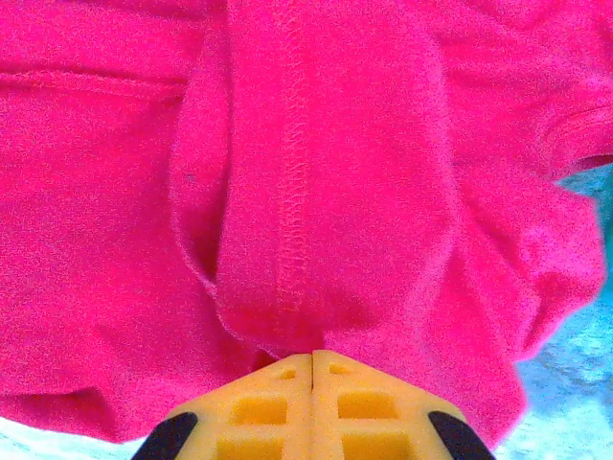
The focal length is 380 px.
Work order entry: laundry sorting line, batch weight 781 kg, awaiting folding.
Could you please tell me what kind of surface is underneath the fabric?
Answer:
A pale blue and white surface
Please tell me the depth of the point at (130, 244) as seen from the camera. Give it in cm. No need to be exact.
Answer:
12
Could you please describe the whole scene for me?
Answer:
A bright pink piece of fabric with visible stitching lies in loose folds and fills most of the view. Parts of a light blue and white surface show around its edges. Two yellow gripper fingers with cut-out openings reach in from the bottom of the photo.
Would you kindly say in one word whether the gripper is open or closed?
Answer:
Closed
Quick one: depth of the t-shirt @ (115, 192) in cm? No need to be exact.
Answer:
12
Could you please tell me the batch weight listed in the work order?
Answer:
The batch weight listed is 781 kg.
